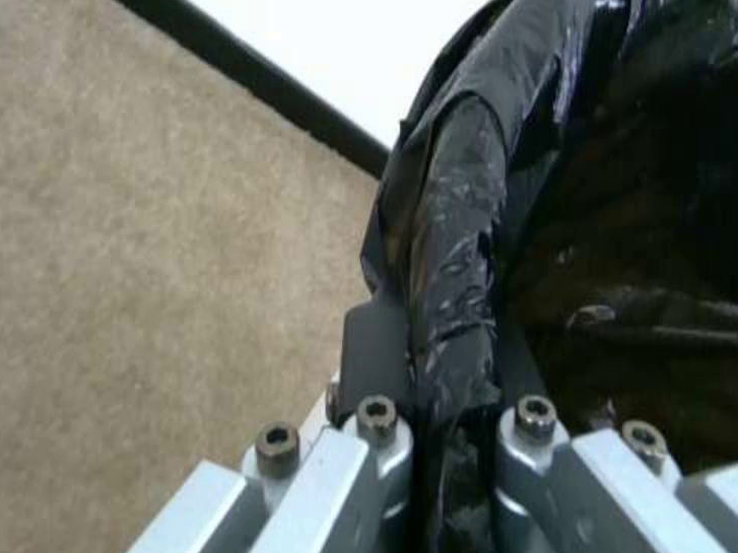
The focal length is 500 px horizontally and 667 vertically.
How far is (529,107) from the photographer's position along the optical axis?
0.139m

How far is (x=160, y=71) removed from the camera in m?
0.660

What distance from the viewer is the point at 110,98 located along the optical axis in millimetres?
594

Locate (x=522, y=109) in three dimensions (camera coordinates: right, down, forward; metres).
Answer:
(0.043, -0.035, 0.138)

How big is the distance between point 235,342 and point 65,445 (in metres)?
0.189

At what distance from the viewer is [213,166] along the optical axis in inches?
25.69

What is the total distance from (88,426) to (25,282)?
11.8cm

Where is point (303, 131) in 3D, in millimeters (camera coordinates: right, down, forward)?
(-102, -171, 787)

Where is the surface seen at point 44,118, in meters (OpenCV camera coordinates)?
(-0.345, -0.126, 0.534)

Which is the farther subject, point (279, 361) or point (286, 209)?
point (286, 209)

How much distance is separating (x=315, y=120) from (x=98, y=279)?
38.2 cm

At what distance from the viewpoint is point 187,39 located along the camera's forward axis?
696mm

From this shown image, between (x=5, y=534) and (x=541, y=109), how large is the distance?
0.446m

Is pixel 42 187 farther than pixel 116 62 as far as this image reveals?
No

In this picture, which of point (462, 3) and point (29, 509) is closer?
point (29, 509)

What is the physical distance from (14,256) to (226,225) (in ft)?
0.746

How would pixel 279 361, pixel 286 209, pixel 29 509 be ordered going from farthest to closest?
1. pixel 286 209
2. pixel 279 361
3. pixel 29 509

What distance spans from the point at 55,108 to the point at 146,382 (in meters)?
0.253

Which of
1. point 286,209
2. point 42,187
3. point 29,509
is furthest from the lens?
point 286,209

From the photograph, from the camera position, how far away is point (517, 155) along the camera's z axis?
14.0 centimetres

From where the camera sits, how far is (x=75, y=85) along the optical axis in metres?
0.572

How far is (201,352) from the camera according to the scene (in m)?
0.541

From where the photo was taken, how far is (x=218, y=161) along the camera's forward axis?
66.1cm
